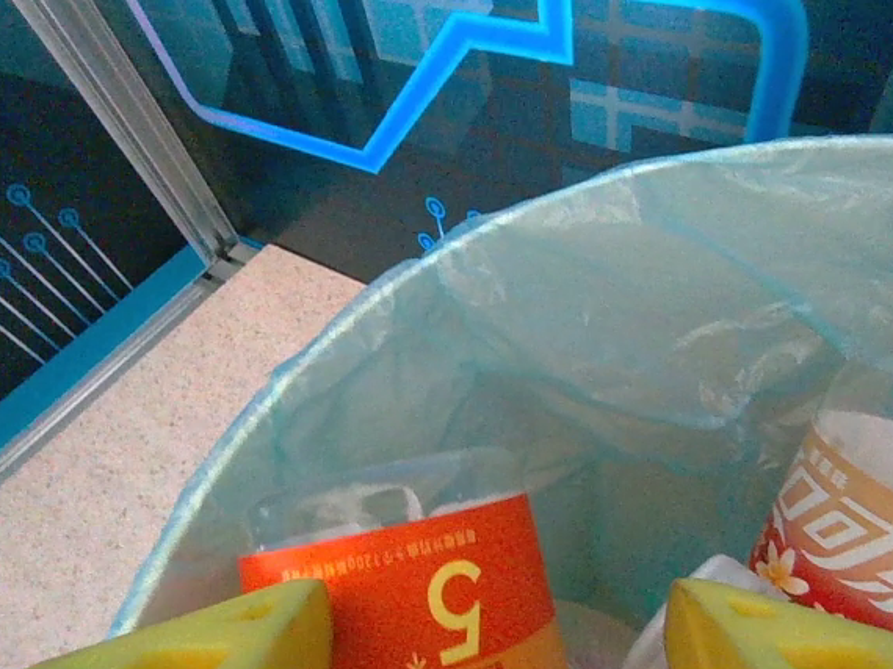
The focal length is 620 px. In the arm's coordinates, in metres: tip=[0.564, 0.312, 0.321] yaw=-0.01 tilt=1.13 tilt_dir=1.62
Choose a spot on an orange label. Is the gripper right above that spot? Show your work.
Orange label: pixel (450, 665)
Going straight down, the gripper lands at: (503, 621)
Offset right in the picture ~ -0.009 m
Offset up in the picture ~ -0.006 m
Picture right, in the arm's axes = (cos(yaw), sin(yaw)) = (cos(-0.01), sin(-0.01)) = (1.000, -0.010)
Picture up, in the arm's axes = (-sin(yaw), cos(yaw)) = (0.010, 1.000)
Move = offset right * picture right + offset up * picture up = -0.009 * (1.000, -0.010) + (-0.006) * (0.010, 1.000) = (-0.009, -0.006) m
Goal = tip + move = (0.564, 0.312) + (-0.009, -0.006) = (0.555, 0.306) m
Distance to move = sqrt((-0.009)**2 + (-0.006)**2) = 0.011 m
Lined up (within 0.02 m)? 0.011 < 0.02, so yes
